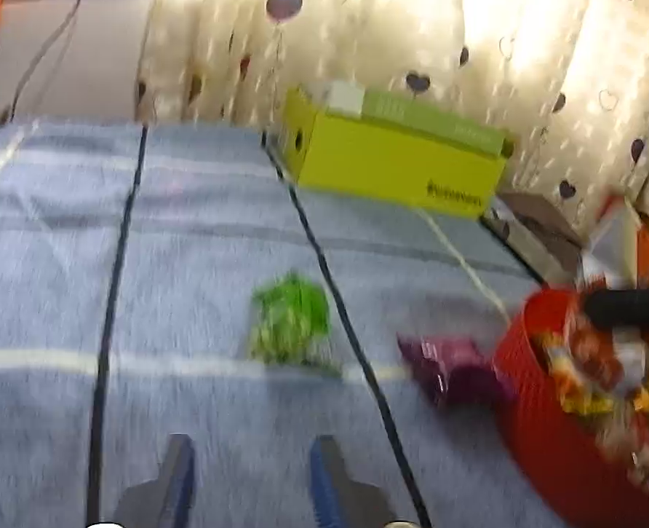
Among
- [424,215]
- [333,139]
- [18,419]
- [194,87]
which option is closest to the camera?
[18,419]

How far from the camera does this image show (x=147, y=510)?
75 mm

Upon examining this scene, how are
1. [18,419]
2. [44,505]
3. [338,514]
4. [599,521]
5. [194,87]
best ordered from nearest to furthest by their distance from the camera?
[338,514] < [44,505] < [18,419] < [599,521] < [194,87]

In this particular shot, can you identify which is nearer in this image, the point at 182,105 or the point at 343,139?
the point at 343,139

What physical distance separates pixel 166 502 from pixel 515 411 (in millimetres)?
245

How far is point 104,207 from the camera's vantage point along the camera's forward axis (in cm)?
35.5

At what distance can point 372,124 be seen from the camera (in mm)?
485

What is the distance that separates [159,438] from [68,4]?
0.775m

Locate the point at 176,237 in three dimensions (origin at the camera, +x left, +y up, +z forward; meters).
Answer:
(0.118, 0.023, 0.346)

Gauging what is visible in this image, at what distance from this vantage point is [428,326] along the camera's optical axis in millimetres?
344

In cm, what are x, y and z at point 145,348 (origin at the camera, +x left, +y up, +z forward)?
(10.3, -4.8, 24.1)

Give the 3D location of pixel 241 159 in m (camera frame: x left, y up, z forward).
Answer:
(0.097, 0.129, 0.531)

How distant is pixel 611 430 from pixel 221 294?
0.272 m

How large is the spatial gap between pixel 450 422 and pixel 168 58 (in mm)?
680

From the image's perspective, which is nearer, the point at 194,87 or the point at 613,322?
the point at 613,322

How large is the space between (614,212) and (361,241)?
28.5 centimetres

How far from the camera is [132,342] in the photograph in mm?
241

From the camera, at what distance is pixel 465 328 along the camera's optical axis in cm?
35.9

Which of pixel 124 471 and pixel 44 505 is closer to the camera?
pixel 44 505

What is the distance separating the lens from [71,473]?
16.2 centimetres

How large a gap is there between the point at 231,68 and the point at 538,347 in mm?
632

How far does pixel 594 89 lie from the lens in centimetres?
85.7

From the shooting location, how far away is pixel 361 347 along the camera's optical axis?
11.78 inches
